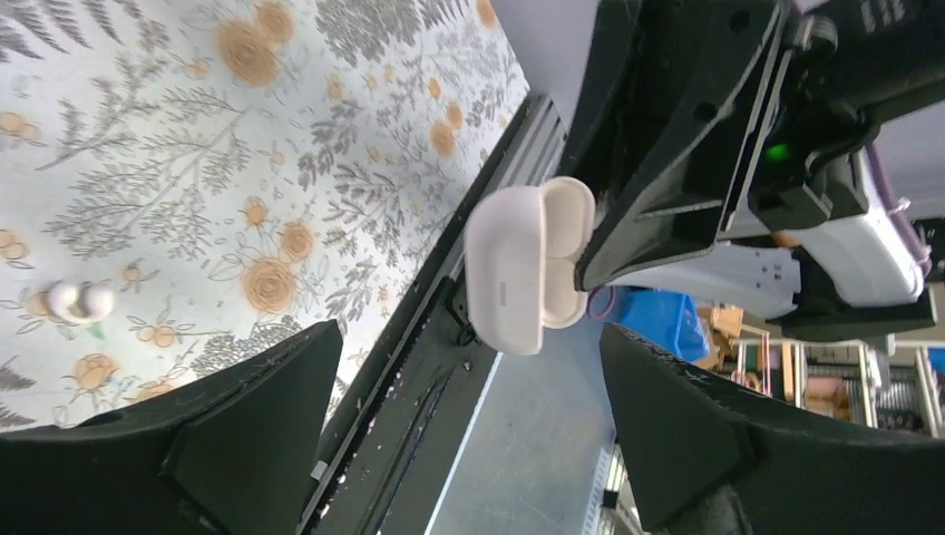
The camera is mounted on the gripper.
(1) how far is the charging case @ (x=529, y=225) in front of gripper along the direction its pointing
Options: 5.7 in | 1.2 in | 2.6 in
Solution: 1.2 in
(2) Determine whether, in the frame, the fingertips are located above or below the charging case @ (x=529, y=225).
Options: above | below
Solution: below
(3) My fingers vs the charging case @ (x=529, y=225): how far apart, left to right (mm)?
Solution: 20 mm to the right
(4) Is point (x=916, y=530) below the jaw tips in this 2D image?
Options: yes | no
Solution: yes
